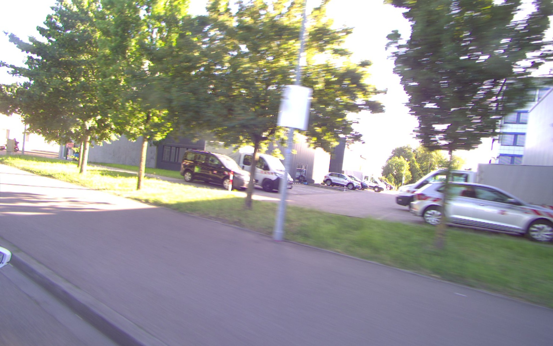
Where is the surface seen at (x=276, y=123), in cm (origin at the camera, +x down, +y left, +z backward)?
(-120, 3, -623)

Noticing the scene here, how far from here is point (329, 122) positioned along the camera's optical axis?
7.22 meters

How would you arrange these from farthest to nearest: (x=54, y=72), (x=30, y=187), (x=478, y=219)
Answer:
(x=54, y=72) → (x=30, y=187) → (x=478, y=219)

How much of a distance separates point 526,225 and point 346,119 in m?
5.87

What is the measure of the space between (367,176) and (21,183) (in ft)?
128

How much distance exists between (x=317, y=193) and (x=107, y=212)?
16.3 m

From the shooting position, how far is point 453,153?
18.3 feet

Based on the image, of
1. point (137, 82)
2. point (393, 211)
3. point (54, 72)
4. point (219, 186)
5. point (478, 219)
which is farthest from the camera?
point (219, 186)

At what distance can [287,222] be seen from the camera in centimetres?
725

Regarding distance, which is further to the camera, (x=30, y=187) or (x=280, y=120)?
(x=30, y=187)

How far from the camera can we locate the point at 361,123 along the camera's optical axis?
8.47 m

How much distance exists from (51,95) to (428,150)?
41.9 feet

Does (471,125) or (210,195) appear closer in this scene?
(471,125)

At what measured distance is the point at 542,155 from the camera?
58.1 ft

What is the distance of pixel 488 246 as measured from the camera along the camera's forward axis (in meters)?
6.30

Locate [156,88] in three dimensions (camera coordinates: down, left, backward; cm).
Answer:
(-180, 245, -575)

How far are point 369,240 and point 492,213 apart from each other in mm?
4700

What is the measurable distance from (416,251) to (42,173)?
50.0 feet

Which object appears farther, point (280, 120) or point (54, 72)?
point (54, 72)

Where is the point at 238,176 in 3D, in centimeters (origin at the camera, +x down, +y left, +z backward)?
(-20, 206, -1477)

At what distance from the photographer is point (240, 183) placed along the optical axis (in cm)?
1474

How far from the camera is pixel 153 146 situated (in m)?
30.9

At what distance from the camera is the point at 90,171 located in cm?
1526
